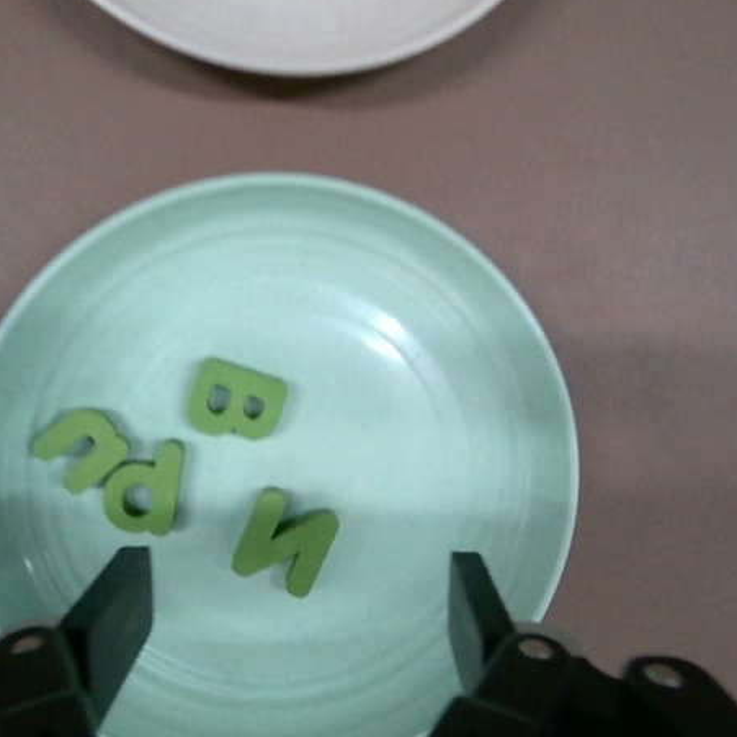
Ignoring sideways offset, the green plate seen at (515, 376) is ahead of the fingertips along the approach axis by 2 in.
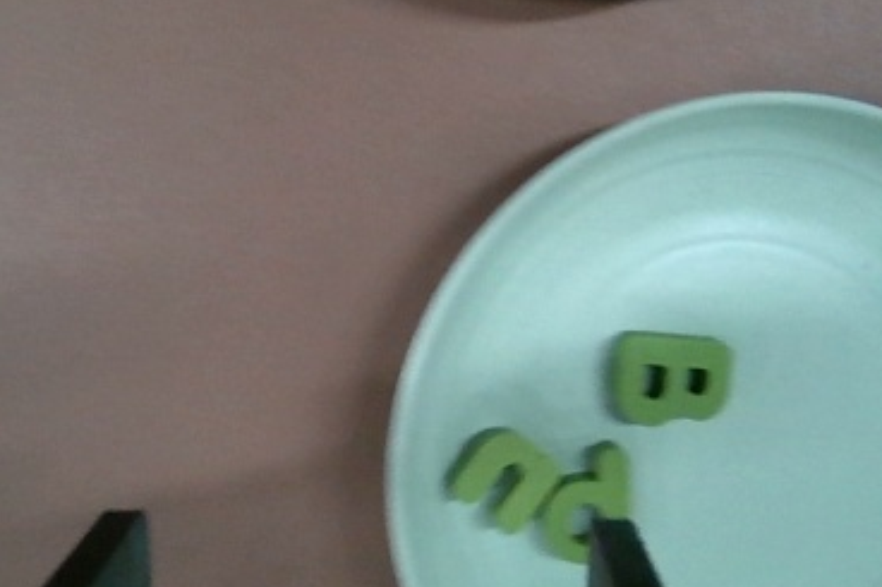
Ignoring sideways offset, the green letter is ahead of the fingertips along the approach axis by 3 in.
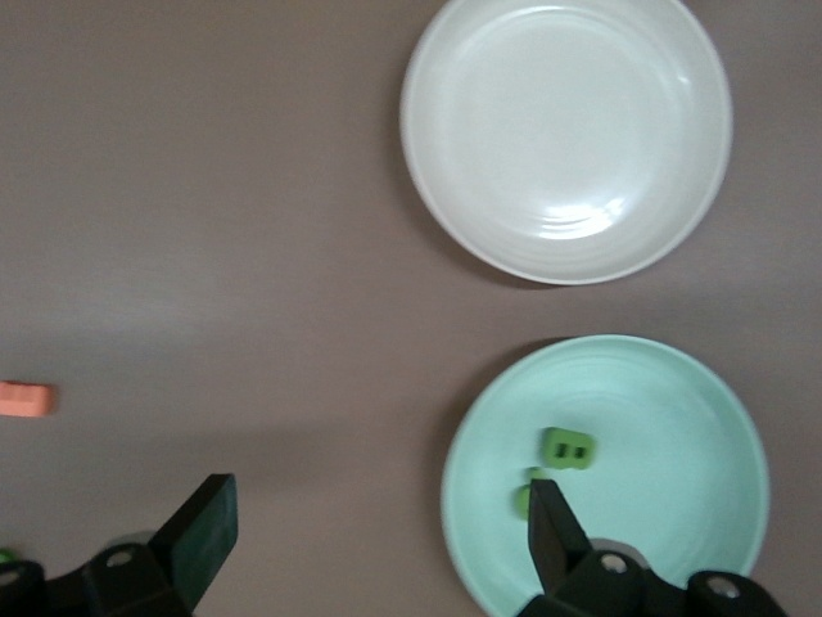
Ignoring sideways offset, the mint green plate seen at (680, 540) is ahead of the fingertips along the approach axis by 6 in.
